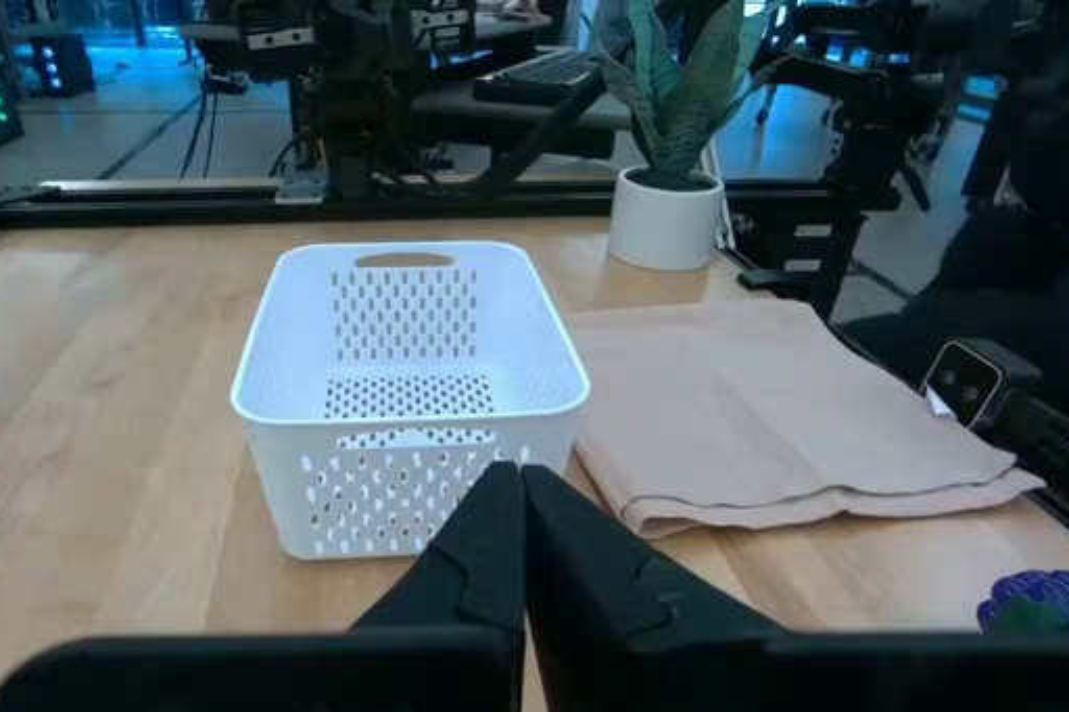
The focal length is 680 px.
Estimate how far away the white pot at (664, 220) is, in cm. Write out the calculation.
Real span ≈ 9.1 cm
Opposite edges: (612, 211), (715, 225)
Span in pixels = √((715 − 612)² + (225 − 211)²) = 104 px
Distance = focal length × real span ÷ span in pixels = 680 × 9.1 ÷ 104 = 59.5 cm
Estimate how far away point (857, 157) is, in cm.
72.4
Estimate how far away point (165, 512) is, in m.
0.33
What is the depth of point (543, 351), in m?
0.34
